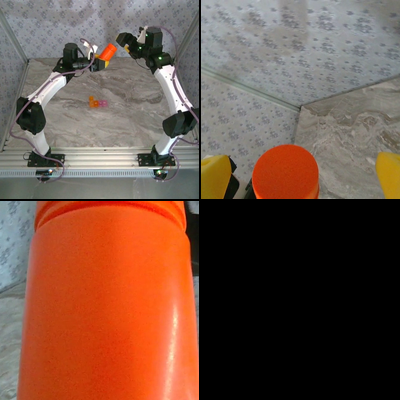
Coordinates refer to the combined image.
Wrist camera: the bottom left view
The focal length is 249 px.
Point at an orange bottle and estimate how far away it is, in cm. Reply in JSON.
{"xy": [102, 346], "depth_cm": 5.3}
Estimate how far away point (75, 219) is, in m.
0.06
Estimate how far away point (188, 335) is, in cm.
6.1
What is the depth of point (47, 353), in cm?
5.6
